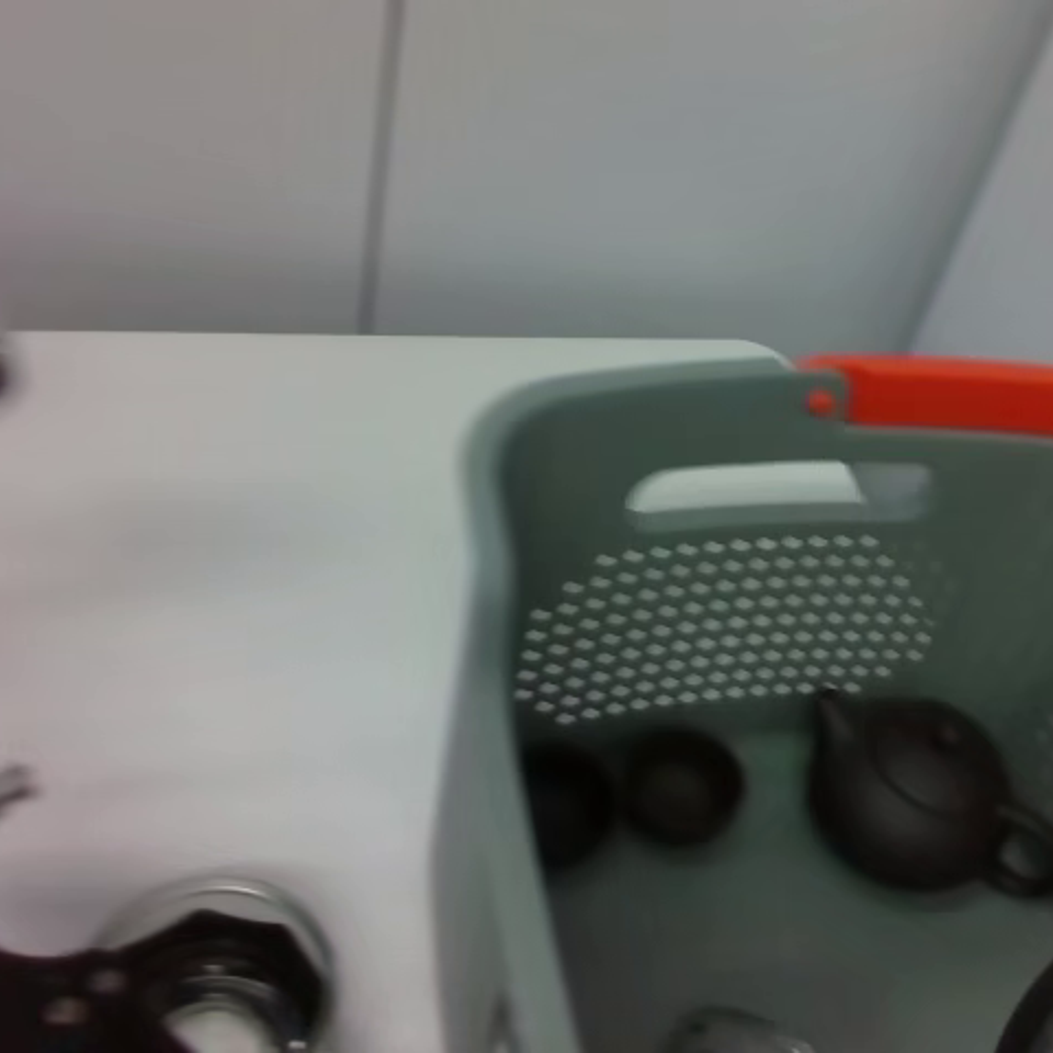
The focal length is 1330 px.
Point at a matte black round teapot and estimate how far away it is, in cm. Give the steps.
Location: (915, 806)
Endpoints: (935, 889), (950, 707)
Apparent size = sqrt((950 - 935)**2 + (889 - 707)**2) = 183 px
Real size ~ 6.9 cm
Distance = focal length * real size / apparent size = 1330 * 6.9 / 183 = 50.1 cm
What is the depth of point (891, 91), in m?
0.72
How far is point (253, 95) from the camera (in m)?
0.63
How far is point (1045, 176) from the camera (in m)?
0.71
